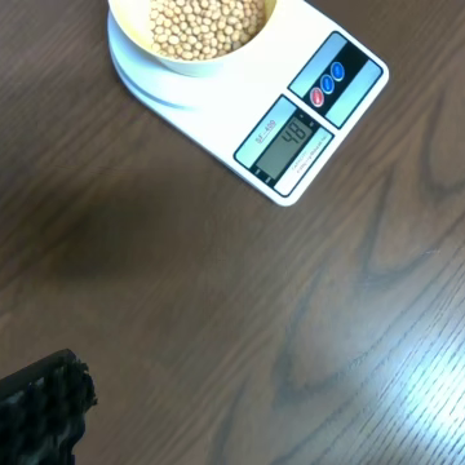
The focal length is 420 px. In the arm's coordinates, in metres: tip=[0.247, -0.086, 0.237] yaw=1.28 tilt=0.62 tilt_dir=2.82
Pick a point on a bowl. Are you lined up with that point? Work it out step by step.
Bowl: at (186, 66)
Spot straight below the gripper: (281, 326)
Gap right in the image ≈ -0.067 m
Gap up in the image ≈ 0.178 m
Image right, in the arm's axes = (cos(yaw), sin(yaw)) = (cos(1.28), sin(1.28)) = (0.287, 0.958)
Image up, in the arm's axes = (-sin(yaw), cos(yaw)) = (-0.958, 0.287)
Move = gap right × image right + gap up × image up = -0.067 × (0.287, 0.958) + 0.178 × (-0.958, 0.287) = (-0.190, -0.013) m
New position = tip + move = (0.247, -0.086) + (-0.190, -0.013) = (0.057, -0.099) m
Length of the move = √((-0.190)² + (-0.013)²) = 0.190 m
Lined up (within 0.02 m)? 0.190 ≥ 0.02, so no
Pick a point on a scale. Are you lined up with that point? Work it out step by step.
Scale: at (269, 114)
Spot straight below the gripper: (281, 326)
Gap right in the image ≈ -0.011 m
Gap up in the image ≈ 0.171 m
Image right, in the arm's axes = (cos(yaw), sin(yaw)) = (cos(1.28), sin(1.28)) = (0.287, 0.958)
Image up, in the arm's axes = (-sin(yaw), cos(yaw)) = (-0.958, 0.287)
Move = gap right × image right + gap up × image up = -0.011 × (0.287, 0.958) + 0.171 × (-0.958, 0.287) = (-0.167, 0.039) m
New position = tip + move = (0.247, -0.086) + (-0.167, 0.039) = (0.080, -0.047) m
Length of the move = √((-0.167)² + 0.039²) = 0.171 m
Lined up (within 0.02 m)? 0.171 ≥ 0.02, so no
